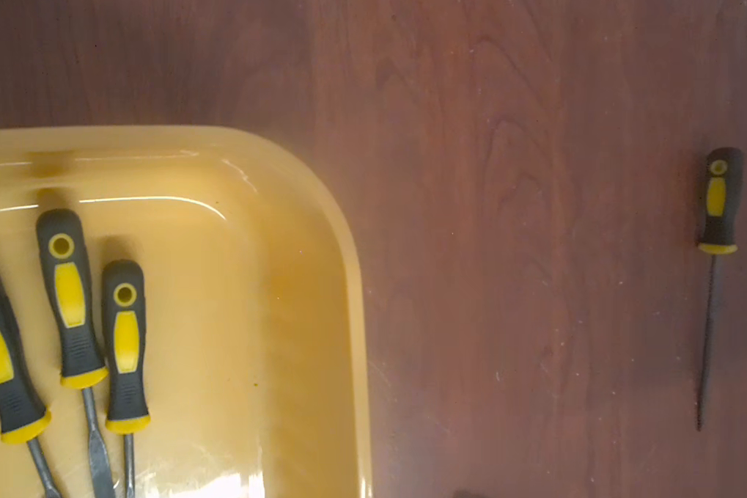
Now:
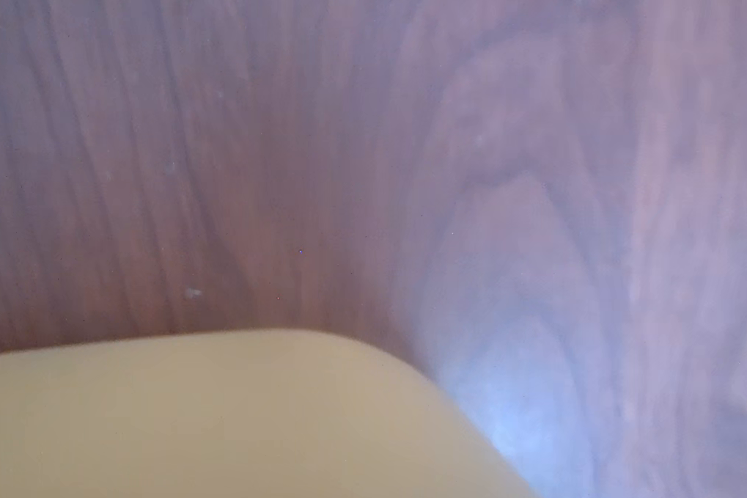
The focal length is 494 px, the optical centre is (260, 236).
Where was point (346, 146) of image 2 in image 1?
[203, 103]
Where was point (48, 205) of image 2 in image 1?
[65, 118]
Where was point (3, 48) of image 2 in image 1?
[49, 43]
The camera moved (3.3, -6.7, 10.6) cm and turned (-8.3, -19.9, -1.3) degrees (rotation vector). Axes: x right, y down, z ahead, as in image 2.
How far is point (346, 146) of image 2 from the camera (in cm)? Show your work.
Match in image 1: (203, 103)
Lens distortion: small, but non-square pixels can throw off triangulation
Depth ≈ 8.9 cm
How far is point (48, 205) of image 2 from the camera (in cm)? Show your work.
Match in image 1: (65, 118)
Lens distortion: small
Corrected for the turn = (65, 118) rotated by (8.3, 19.9, 1.3) degrees = (245, 48)
Parallax in x = 245 - 48 = 197 px
Pixels from centre = 245 - 260 = -15 px
Depth = (focal length × move right - pixels from centre × move ahead) / parallax = (494 × 3.3 - (-15) × 10.6) / 197 = (1630.2 - (-159)) / 197 = 1789.2 / 197 = 9.1 cm
